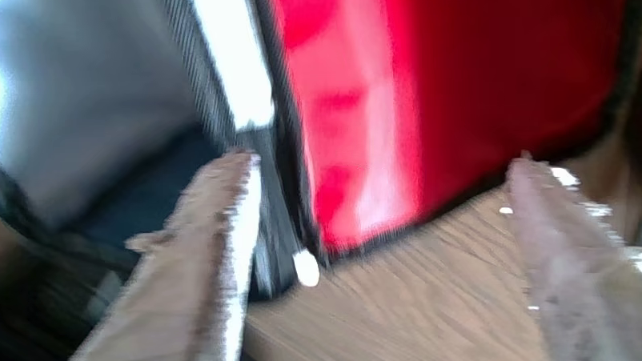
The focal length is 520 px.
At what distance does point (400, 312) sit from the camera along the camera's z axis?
1.378ft

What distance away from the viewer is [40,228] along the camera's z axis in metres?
0.292

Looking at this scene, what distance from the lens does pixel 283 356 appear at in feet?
1.792

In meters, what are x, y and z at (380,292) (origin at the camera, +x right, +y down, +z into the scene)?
(0.049, 0.092, 0.418)

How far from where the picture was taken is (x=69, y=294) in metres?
0.451

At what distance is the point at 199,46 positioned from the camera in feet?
0.531

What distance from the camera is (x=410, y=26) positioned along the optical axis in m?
0.178

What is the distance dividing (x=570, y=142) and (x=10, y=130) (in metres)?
0.295

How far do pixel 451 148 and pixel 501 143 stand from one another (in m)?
0.033

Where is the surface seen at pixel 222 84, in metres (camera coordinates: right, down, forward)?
(-0.032, -0.031, 0.167)

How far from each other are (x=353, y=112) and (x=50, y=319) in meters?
0.382

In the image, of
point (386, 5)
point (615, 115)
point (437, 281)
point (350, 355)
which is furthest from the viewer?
point (350, 355)

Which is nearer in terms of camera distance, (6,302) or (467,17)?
(467,17)

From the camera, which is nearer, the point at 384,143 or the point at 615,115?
the point at 384,143

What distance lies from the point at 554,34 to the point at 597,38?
28 mm

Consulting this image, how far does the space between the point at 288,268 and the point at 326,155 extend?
0.051 metres

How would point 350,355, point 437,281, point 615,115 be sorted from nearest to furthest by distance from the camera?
point 615,115 < point 437,281 < point 350,355

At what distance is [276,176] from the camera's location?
185 millimetres

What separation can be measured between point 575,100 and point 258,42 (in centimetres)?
16.4

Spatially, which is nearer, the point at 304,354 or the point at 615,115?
the point at 615,115

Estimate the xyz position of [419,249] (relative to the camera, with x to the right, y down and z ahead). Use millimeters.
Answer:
(72, 51, 372)

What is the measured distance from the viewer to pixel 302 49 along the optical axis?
164 mm

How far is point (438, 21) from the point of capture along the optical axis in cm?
18.3
